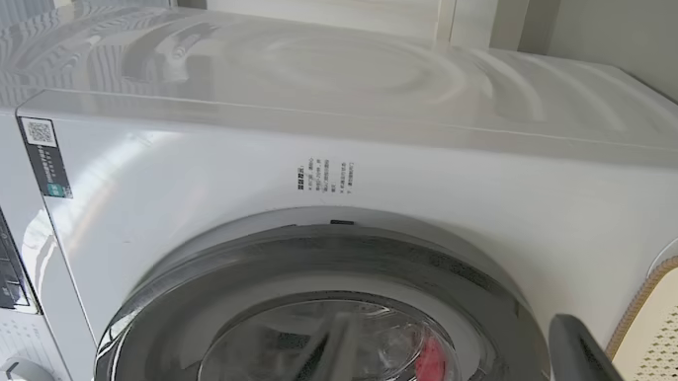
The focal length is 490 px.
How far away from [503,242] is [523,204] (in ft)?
0.14

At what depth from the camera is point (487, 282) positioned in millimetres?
423

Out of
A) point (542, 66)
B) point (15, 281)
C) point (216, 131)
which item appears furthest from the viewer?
point (542, 66)

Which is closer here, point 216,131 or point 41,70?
point 216,131

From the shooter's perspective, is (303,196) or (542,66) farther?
(542,66)

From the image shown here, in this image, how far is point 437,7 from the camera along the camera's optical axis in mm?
1387

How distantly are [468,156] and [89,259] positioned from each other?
35.1 cm

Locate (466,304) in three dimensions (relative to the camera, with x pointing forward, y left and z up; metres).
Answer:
(0.440, -0.118, -0.106)

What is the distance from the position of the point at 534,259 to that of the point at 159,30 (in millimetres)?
535

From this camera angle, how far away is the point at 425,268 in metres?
0.42

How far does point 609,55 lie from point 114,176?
82.9 cm

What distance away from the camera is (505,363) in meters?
0.49

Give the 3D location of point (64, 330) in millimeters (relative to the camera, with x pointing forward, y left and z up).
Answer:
(517, 271, -141)

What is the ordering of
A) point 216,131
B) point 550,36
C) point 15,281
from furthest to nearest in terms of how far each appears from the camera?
point 550,36
point 15,281
point 216,131

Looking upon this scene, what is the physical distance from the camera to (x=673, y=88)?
664 mm

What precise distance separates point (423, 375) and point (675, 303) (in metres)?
0.33

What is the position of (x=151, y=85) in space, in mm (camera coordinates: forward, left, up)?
(493, 162, 89)

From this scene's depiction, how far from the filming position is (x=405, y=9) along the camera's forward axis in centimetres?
140.6

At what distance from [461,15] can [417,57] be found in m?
0.75

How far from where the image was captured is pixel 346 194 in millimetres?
440

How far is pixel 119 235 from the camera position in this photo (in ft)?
1.53

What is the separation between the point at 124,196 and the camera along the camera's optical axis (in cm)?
44.8

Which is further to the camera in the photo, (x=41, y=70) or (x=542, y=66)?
(x=542, y=66)
